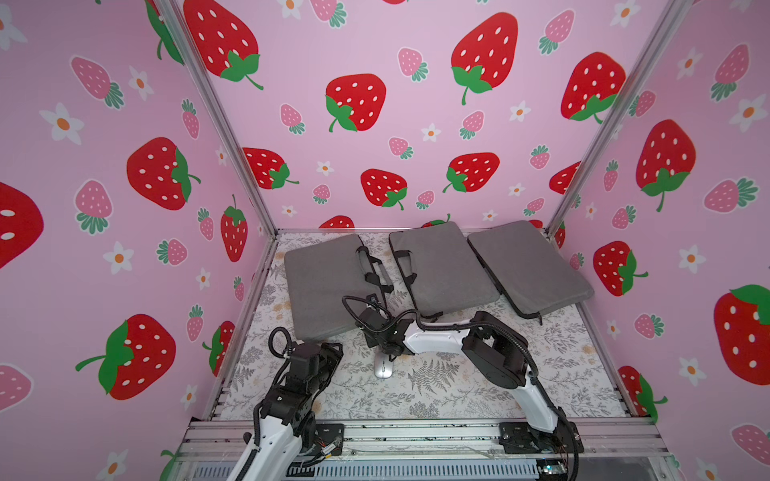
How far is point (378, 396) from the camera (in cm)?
82.6
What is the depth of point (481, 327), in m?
0.580
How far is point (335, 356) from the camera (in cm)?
76.2
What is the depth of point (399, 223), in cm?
123.7
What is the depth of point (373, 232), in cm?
122.9
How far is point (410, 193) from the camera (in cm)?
114.4
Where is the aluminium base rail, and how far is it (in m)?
(601, 445), 0.739 m
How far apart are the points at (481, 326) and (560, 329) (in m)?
0.555
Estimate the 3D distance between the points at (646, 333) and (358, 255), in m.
0.890
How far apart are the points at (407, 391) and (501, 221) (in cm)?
79.7
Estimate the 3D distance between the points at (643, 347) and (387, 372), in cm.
71.2
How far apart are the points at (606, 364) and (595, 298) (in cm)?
21.6
